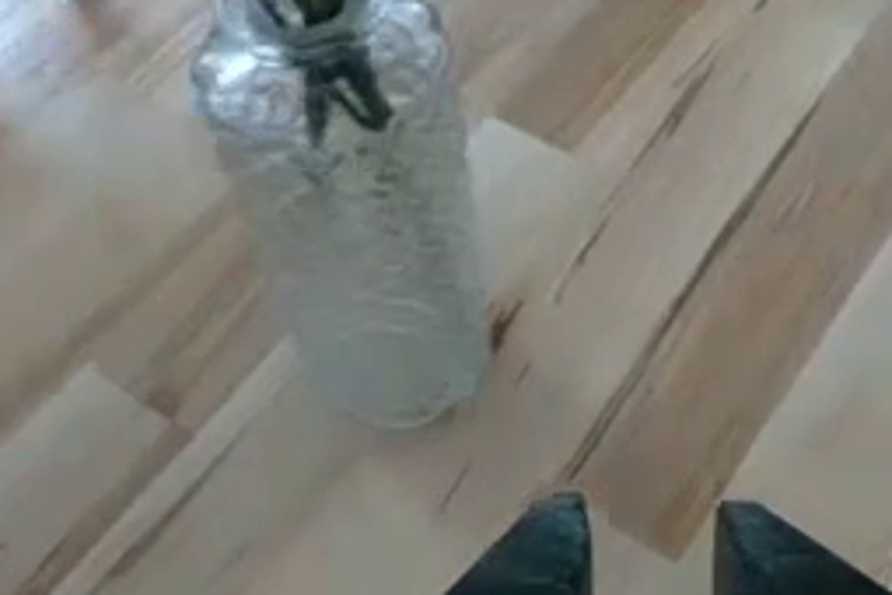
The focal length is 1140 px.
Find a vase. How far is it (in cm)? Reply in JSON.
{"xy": [323, 96], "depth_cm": 22.3}
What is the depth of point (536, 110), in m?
0.38
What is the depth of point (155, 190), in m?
0.37
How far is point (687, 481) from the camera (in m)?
0.31
